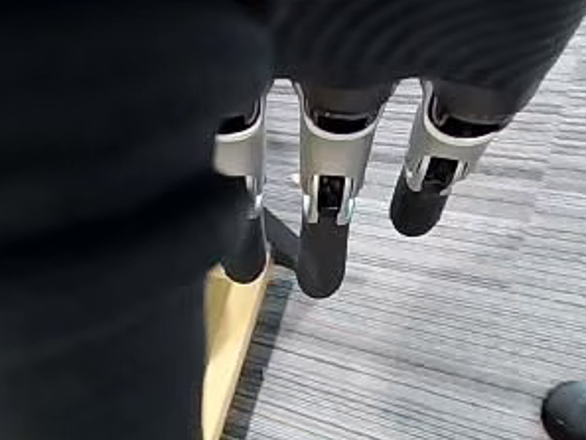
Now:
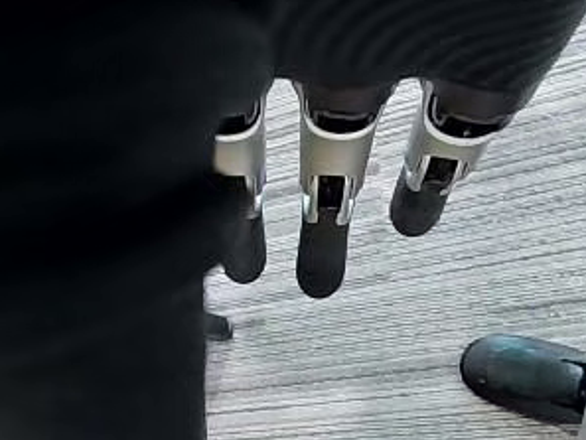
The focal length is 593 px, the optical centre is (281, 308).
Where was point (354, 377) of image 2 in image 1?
[430, 368]
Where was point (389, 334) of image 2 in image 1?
[482, 341]
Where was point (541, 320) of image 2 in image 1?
out of view
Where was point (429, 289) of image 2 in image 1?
[541, 313]
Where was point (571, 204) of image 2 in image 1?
out of view
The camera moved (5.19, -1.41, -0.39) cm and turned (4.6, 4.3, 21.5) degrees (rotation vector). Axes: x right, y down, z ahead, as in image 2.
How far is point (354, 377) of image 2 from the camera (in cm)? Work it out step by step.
In image 1: (430, 368)
Lens distortion: small
Without the rotation = (430, 368) rotated by (-4.6, -4.3, -21.5) degrees = (406, 364)
Parallax in x = 406 − 354 = 52 px
Pixels from centre = 406 − 281 = 125 px
Depth = (focal length × move right − pixels from centre × move ahead) / parallax = (593 × 5.19 − 125 × (-0.39)) / 52 = (3077.67 − (-48.75)) / 52 = 3126.42 / 52 = 60.1 cm
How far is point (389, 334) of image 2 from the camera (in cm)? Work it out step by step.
In image 1: (482, 341)
Lens distortion: small
Without the rotation = (482, 341) rotated by (-4.6, -4.3, -21.5) degrees = (442, 320)
Parallax in x = 442 − 389 = 53 px
Pixels from centre = 442 − 281 = 161 px
Depth = (focal length × move right − pixels from centre × move ahead) / parallax = (593 × 5.19 − 161 × (-0.39)) / 53 = (3077.67 − (-62.79)) / 53 = 3140.46 / 53 = 59.3 cm
